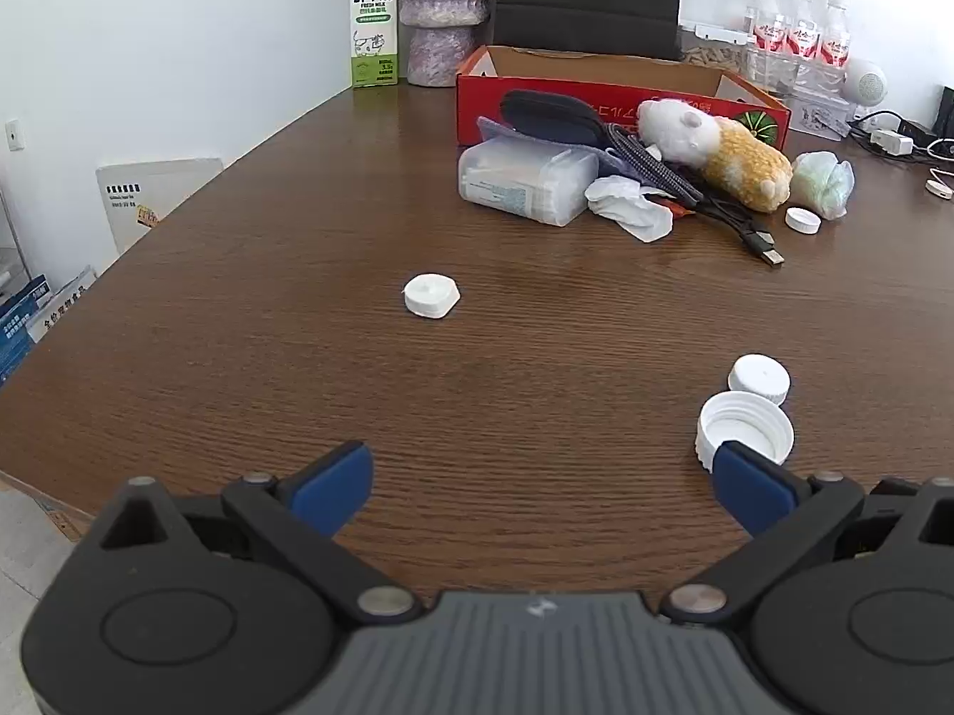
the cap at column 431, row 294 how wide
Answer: 3.0 centimetres
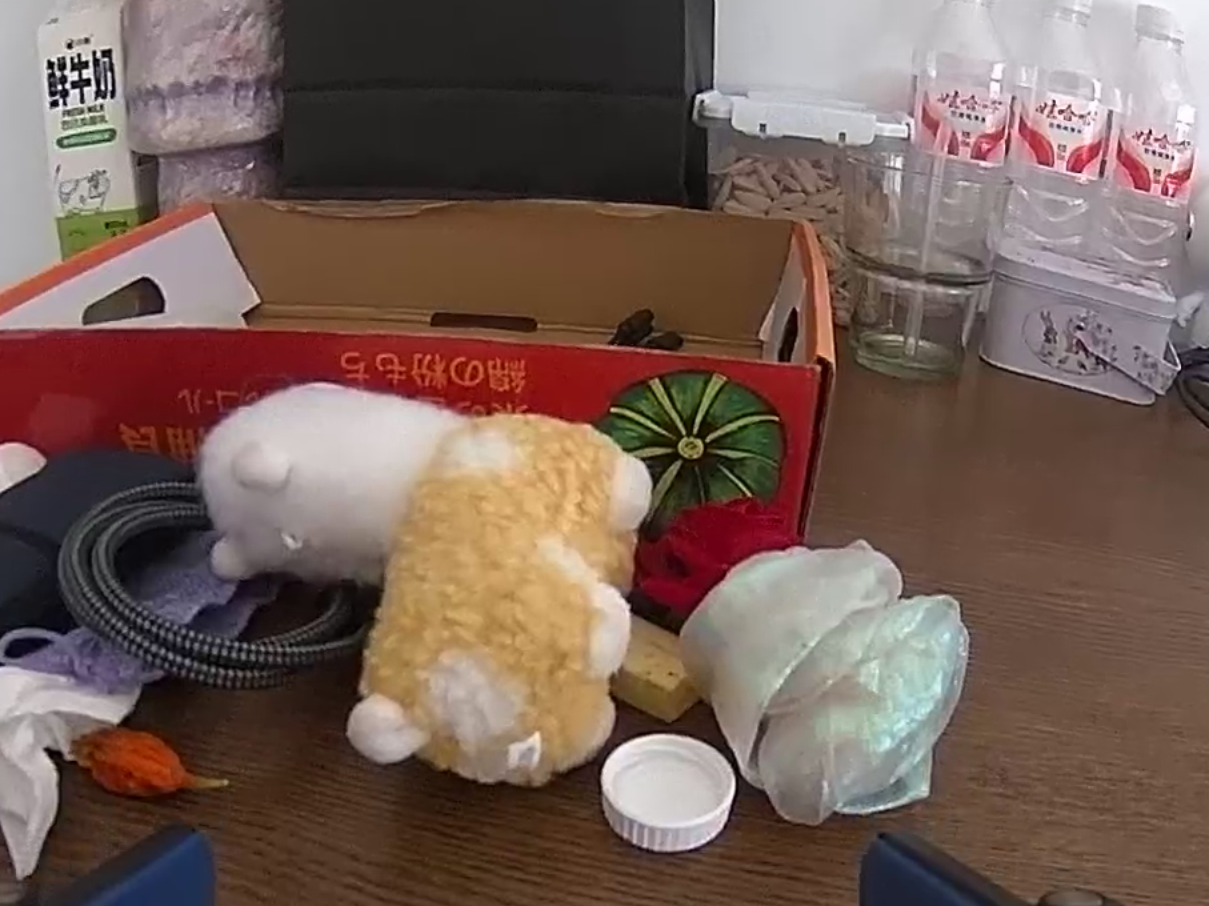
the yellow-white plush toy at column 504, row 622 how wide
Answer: 5.6 centimetres
